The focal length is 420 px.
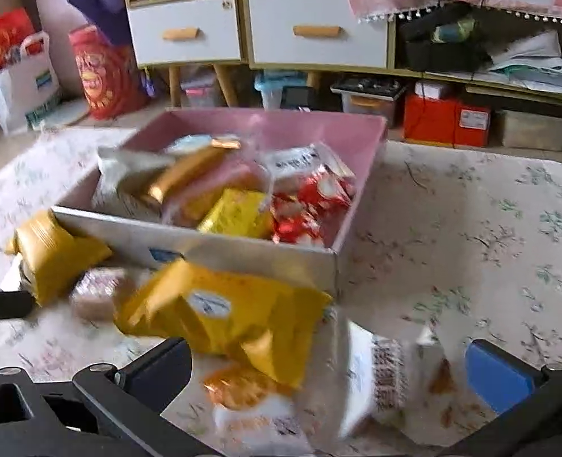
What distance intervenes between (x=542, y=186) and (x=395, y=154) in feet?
0.506

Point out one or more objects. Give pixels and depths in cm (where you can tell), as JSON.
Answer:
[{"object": "yellow bag", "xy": [229, 311], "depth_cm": 22.2}, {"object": "white pack", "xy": [382, 385], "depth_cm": 18.0}, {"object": "pink box", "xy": [370, 146]}, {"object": "orange-white pack", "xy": [246, 399], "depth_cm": 20.9}]

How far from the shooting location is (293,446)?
0.616 ft

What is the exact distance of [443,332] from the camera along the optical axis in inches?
9.59

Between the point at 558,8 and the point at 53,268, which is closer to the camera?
the point at 53,268

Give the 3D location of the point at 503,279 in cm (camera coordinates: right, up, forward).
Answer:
(15.8, -3.6, 27.0)

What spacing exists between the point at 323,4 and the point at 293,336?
0.926 m

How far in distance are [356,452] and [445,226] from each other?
0.656ft

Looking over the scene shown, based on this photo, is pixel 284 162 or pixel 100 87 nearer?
pixel 284 162

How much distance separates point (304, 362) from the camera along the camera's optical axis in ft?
0.720

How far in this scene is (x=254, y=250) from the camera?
0.259 m

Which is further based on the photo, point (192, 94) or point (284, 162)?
point (192, 94)

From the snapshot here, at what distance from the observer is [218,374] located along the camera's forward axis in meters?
0.233

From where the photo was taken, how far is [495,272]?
277 mm

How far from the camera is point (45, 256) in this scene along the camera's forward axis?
11.43 inches

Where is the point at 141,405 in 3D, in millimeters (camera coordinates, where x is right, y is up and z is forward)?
(-28, -34, 74)

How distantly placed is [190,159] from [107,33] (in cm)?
110.9

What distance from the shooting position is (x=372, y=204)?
0.351 metres
